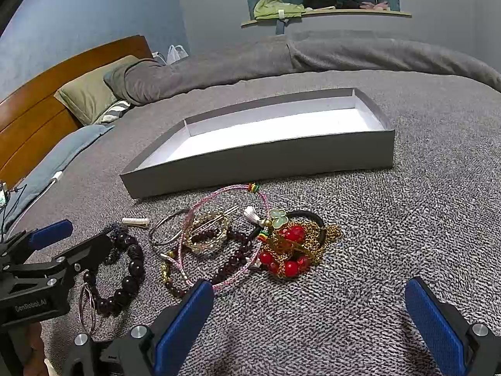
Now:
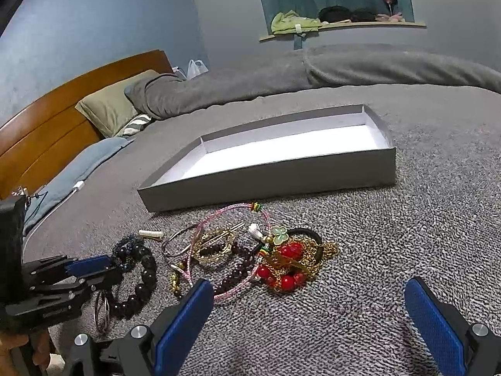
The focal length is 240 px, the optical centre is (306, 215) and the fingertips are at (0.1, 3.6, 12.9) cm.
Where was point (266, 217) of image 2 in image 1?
[263, 198]
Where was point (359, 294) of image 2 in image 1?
[367, 278]
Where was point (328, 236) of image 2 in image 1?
[329, 218]
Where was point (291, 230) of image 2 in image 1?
[290, 213]
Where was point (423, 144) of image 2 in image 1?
[415, 129]
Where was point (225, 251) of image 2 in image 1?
[220, 237]
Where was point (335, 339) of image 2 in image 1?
[347, 326]
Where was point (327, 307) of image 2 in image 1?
[335, 292]
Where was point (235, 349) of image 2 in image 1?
[239, 343]
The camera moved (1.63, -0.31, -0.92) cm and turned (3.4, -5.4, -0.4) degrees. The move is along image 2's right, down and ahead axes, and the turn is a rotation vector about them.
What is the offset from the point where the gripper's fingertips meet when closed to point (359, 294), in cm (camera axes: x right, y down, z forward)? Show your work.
Same point in image 1: (367, 278)
Lens distortion: small
Corrected for the turn = (367, 278) rotated by (-3.4, 5.4, 0.4) degrees = (393, 296)
Parallax in x = 393 − 359 = 34 px
Pixels from centre = 393 − 306 = 87 px
Depth = (focal length × move right − pixels from centre × move ahead) / parallax = (240 × 1.63 − 87 × (-0.92)) / 34 = (391.2 − (-80.04)) / 34 = 471.24 / 34 = 13.9 cm
Right of the camera ≈ 3.2 cm
Down from the camera ≈ 4.9 cm
From the fingertips = (right, down, depth) − fingertips = (3.2, 4.9, 13.9) − (0.1, 3.6, 12.9) = (3.1, 1.3, 1.0) cm
If I closed now, would that point be between the fingertips? maybe
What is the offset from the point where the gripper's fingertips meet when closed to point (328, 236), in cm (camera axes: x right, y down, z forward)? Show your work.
Same point in image 1: (329, 218)
Lens distortion: small
Corrected for the turn = (329, 218) rotated by (-3.4, 5.4, 0.4) degrees = (352, 233)
Parallax in x = 352 − 328 = 24 px
Pixels from centre = 352 − 306 = 46 px
Depth = (focal length × move right − pixels from centre × move ahead) / parallax = (240 × 1.63 − 46 × (-0.92)) / 24 = (391.2 − (-42.32)) / 24 = 433.52 / 24 = 18.1 cm
Right of the camera = (x − centre x) × depth / focal length = (328 − 306) × 18.1 / 240 = 1.7 cm
Down from the camera = (y − centre y) × depth / focal length = (236 − 215) × 18.1 / 240 = 1.6 cm
From the fingertips = (right, down, depth) − fingertips = (1.7, 1.6, 18.1) − (0.1, 3.6, 12.9) = (1.6, -2.0, 5.2) cm
If I closed now, would that point be between the fingertips? no
